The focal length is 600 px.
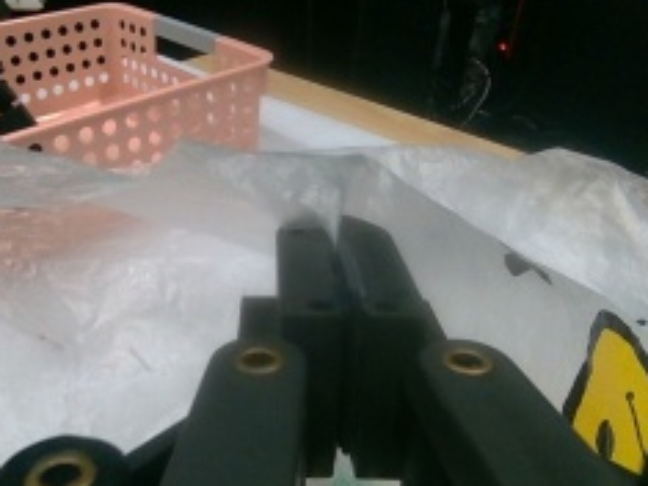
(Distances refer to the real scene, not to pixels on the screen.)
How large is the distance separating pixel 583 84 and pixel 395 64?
1.803 ft

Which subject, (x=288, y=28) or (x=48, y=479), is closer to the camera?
(x=48, y=479)

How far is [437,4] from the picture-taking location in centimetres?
175.6

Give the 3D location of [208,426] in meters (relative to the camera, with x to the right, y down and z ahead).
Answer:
(-0.012, 0.019, 0.060)

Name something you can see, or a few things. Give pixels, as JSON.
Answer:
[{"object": "clear plastic bag", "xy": [111, 236]}]

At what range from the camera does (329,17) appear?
64.60 inches

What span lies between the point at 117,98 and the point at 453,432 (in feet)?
1.769

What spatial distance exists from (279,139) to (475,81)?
1639mm

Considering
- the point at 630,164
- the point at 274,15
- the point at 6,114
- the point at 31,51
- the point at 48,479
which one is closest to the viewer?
the point at 48,479

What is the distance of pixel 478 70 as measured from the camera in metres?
1.978

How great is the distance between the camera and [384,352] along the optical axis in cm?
7.9

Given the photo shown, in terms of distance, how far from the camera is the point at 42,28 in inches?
18.94

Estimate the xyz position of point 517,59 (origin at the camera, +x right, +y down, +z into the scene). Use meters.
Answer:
(0.624, -0.597, 2.001)

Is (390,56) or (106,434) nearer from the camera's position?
(106,434)

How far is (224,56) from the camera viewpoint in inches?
16.91

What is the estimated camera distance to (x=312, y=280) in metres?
0.089

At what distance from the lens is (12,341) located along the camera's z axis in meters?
0.286

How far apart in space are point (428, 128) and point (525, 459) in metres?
0.523
